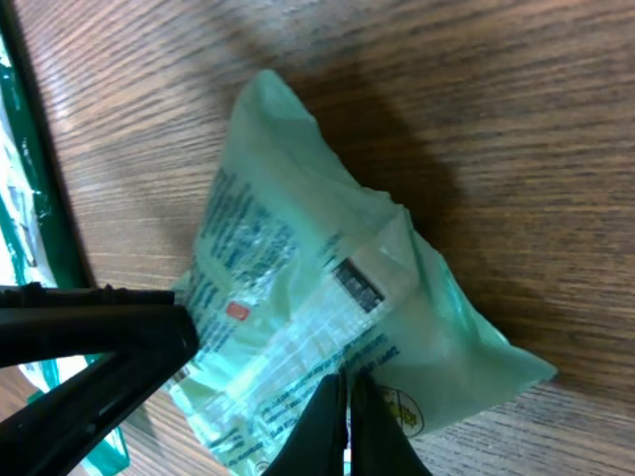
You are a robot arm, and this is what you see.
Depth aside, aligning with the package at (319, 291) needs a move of 0 inches left and 1 inch up.
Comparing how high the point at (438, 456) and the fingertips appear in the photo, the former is lower.
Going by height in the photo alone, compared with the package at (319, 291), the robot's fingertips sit lower.
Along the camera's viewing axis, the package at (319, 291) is 3 inches out.
